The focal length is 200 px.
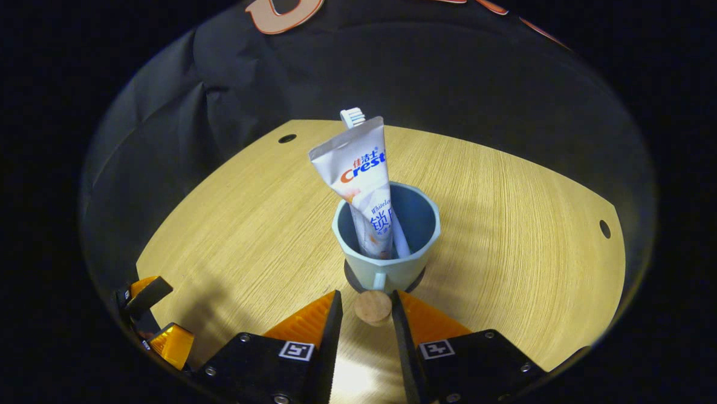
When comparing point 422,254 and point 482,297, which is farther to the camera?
point 482,297

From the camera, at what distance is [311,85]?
0.437m

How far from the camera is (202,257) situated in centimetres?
25.1

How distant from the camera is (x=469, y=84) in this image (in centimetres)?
27.9

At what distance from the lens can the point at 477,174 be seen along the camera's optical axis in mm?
304

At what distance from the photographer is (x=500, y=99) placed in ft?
0.859

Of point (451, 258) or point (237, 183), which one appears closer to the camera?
point (451, 258)

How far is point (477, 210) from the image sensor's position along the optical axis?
25.0cm

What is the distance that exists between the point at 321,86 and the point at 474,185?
18.55 inches

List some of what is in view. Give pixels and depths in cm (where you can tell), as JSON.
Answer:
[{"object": "dark round coaster", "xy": [353, 283], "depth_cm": 19.9}, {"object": "toothbrush", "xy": [354, 115], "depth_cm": 13.7}, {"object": "pale blue cup", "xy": [387, 264], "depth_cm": 12.8}, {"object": "white toothpaste tube", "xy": [361, 177]}]

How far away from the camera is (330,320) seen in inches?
3.61

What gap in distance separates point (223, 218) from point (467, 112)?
0.567 meters

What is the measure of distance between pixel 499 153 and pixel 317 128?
19.38 inches

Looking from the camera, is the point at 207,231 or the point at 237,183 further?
the point at 237,183

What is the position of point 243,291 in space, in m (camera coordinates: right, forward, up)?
(-0.160, 0.206, -0.136)

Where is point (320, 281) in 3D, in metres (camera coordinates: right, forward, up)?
(-0.045, 0.209, -0.106)

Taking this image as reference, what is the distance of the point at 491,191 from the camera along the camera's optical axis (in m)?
0.273

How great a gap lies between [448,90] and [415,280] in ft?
1.364
